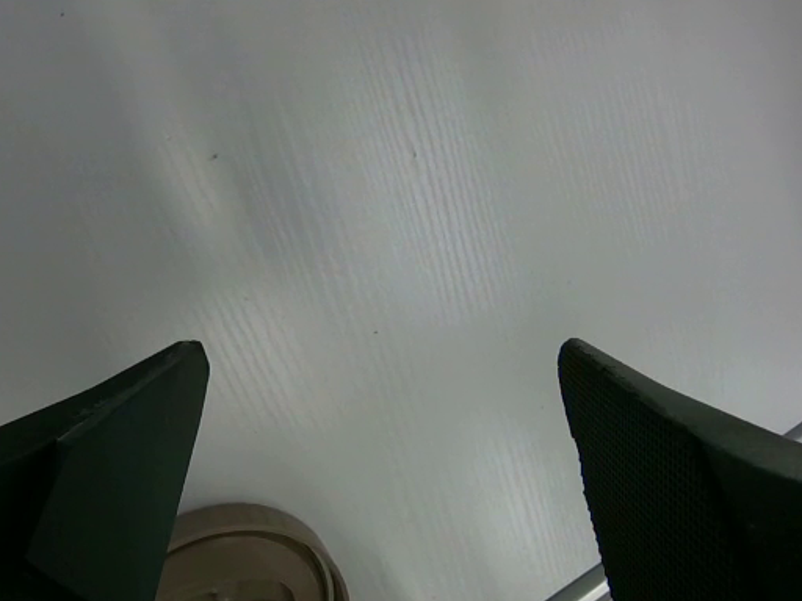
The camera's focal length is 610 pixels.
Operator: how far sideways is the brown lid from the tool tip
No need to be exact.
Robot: Left by 6 centimetres
